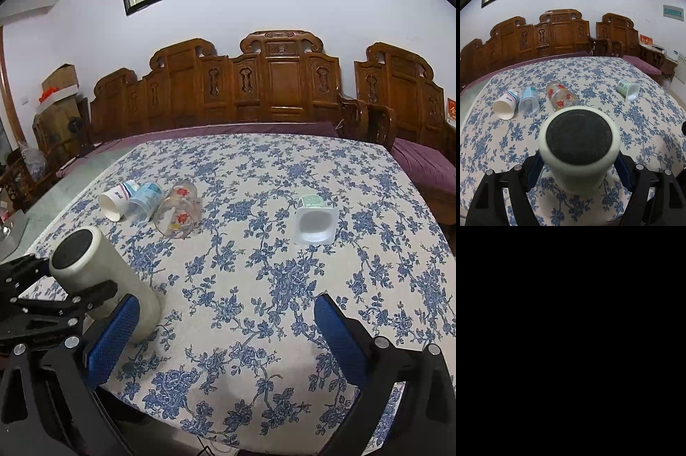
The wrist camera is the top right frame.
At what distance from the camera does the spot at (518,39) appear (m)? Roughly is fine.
0.97 m

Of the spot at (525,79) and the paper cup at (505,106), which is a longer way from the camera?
the spot at (525,79)

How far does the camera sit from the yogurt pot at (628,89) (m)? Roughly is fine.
0.29 m

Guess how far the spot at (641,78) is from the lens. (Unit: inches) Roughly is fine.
18 in

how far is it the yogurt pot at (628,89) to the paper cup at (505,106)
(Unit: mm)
366 mm

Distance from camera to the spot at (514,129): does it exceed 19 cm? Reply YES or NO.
YES

